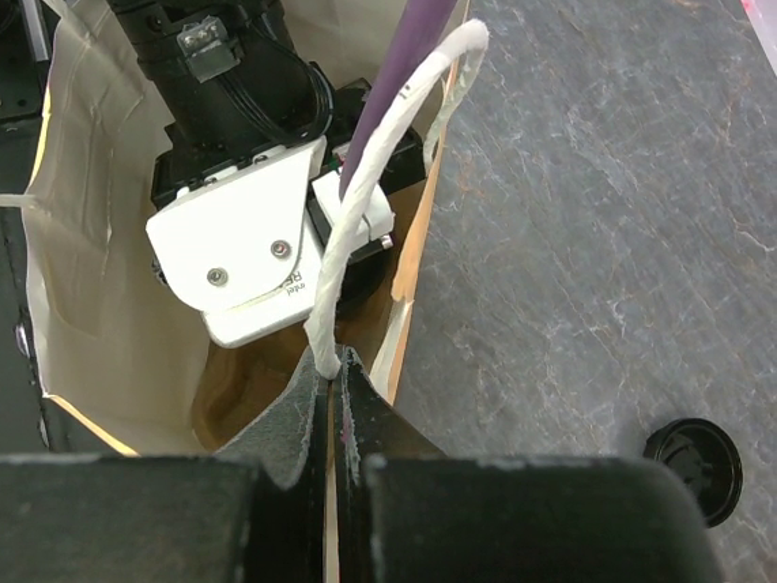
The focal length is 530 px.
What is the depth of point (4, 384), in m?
0.390
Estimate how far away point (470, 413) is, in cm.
44.8
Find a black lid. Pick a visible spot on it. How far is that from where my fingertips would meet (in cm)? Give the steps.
Where the fingertips would meet: at (332, 359), depth ≈ 14.9 cm
Black lid: at (693, 447), depth ≈ 46.7 cm
Ahead = object depth − fingertip depth = 46.7 − 14.9 = 31.8 cm
Right of the fingertips ≈ 31.6 cm
Down from the fingertips ≈ 12.4 cm
Straight-line distance = √(ahead² + right² + down²) = √(31.8² + 31.6² + 12.4²) = 46.5 cm
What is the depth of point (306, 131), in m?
0.197
